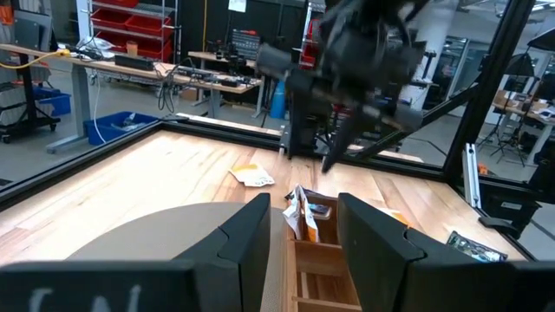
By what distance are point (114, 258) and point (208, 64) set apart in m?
3.673

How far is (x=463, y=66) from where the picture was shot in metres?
4.133

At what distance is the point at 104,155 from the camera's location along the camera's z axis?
1.645 feet

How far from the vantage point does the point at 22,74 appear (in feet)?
7.235

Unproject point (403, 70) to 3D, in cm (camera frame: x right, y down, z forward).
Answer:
(10.5, -7.4, 23.6)

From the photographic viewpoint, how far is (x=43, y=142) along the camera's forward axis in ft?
7.679

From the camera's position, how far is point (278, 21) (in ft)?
13.825

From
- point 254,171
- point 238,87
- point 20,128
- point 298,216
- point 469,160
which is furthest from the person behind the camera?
point 20,128

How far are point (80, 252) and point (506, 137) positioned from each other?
18.325 ft

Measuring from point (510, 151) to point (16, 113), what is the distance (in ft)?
19.391

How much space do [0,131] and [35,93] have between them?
0.446m

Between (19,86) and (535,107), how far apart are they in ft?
19.516

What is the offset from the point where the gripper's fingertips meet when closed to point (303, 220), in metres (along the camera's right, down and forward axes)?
(0.016, 0.048, 0.196)

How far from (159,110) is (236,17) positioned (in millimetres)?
1980

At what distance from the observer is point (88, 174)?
441 mm

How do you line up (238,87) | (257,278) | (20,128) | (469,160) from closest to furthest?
(257,278) < (469,160) < (238,87) < (20,128)

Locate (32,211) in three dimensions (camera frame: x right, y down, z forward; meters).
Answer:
(-0.304, 0.065, 0.341)

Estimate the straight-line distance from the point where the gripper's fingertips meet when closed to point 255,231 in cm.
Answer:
3.9

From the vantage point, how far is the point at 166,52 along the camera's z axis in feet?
13.408

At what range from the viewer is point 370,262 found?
0.249 ft

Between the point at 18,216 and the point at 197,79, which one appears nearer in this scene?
the point at 18,216

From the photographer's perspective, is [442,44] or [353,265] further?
[442,44]

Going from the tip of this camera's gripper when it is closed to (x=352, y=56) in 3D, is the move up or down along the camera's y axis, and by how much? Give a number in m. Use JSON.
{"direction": "up", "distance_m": 0.106}

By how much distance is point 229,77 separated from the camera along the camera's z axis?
7.034 ft

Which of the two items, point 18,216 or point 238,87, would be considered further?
point 238,87

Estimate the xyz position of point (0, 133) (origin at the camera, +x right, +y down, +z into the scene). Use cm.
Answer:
(-217.3, -19.2, 216.5)

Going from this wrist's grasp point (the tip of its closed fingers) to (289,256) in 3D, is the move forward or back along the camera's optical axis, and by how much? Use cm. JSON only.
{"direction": "forward", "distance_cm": 16.5}
